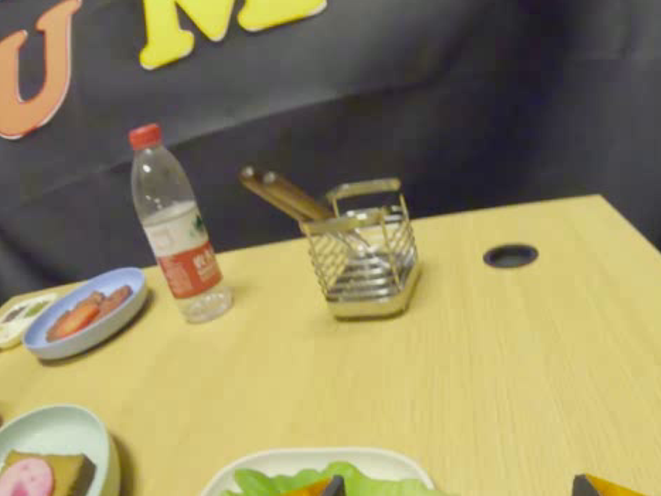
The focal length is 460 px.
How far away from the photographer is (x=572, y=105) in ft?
2.030

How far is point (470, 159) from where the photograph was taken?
2.282 feet

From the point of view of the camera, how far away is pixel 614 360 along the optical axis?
0.837 ft

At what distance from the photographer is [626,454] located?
0.606 feet

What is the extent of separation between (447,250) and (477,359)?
199 mm

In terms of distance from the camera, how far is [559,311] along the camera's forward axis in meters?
0.326

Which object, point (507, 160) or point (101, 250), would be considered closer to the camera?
point (507, 160)

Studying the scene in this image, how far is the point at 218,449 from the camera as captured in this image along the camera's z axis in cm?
29.2

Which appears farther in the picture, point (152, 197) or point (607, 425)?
point (152, 197)

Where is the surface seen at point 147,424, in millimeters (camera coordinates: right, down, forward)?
(-169, 162, 342)

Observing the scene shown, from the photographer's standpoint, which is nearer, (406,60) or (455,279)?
(455,279)

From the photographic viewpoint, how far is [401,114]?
68.7 cm

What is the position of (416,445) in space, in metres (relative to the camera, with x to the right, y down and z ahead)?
(0.046, 0.136, 0.248)

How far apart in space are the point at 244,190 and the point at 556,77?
21.93 inches

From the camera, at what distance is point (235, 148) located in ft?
2.483

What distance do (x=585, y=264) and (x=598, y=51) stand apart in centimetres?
46.1

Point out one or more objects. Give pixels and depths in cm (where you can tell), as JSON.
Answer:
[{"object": "water bottle", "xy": [177, 227]}, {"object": "wire holder", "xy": [367, 261]}, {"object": "pale bowl-like plate", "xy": [89, 444]}, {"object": "blue plate", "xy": [87, 315], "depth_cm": 54.4}]

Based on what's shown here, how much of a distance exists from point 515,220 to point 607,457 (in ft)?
1.212
